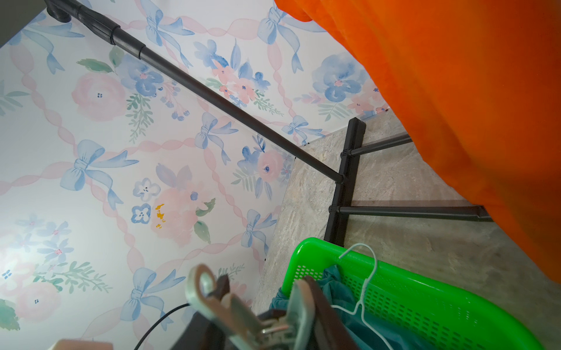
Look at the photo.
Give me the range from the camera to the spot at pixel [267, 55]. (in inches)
21.8 inches
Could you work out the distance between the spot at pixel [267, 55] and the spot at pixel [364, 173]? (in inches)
16.0 inches
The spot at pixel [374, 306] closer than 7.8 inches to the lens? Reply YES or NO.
NO
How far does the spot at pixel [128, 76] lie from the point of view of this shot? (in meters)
0.663 meters
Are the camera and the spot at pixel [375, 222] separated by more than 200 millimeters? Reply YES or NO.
YES
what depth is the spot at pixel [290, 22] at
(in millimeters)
458 millimeters
